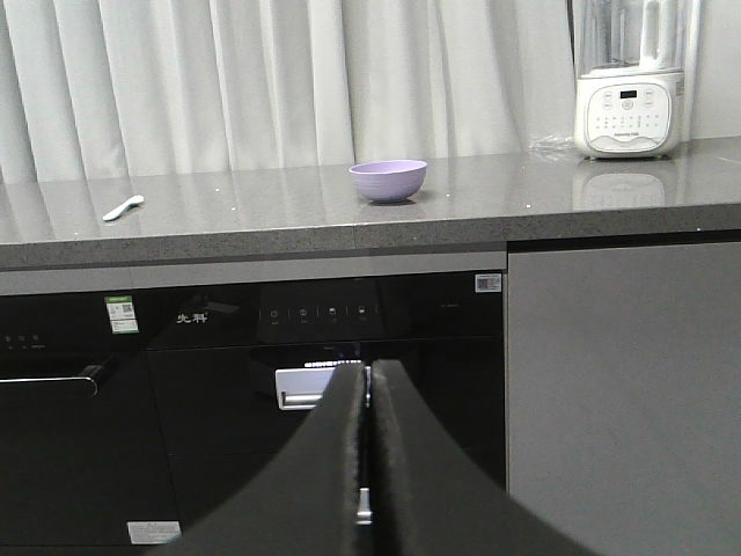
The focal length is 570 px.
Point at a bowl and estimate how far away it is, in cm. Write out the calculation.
Pixel: (384, 180)
Edges: (353, 181), (423, 181)
Span in the image = 423 - 353 = 70 px
Physical span ≈ 11.4 cm
Depth = focal length · physical span / span in the image = 570 · 11.4 / 70 = 92.8 cm
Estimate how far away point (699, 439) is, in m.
0.93
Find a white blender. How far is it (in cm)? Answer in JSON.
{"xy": [631, 57], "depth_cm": 116.9}
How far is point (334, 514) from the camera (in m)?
0.07
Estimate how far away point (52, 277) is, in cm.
91.7
